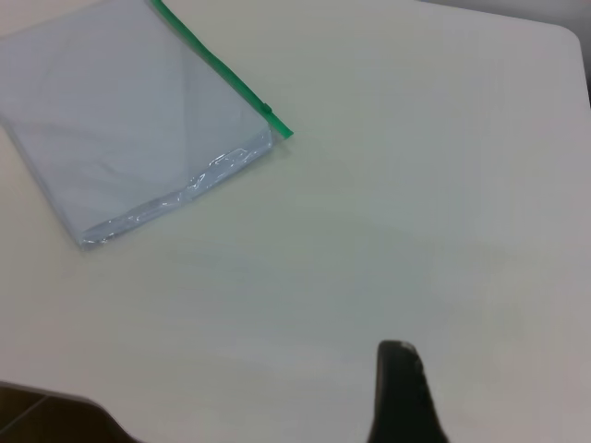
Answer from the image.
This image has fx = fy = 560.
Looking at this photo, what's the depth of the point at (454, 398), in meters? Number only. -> 0.463
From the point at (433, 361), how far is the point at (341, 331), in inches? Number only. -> 3.2
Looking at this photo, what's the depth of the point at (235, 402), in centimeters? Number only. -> 45.2
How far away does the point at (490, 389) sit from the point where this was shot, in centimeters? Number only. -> 46.8
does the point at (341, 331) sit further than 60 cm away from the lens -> no
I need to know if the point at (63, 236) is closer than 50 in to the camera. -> yes
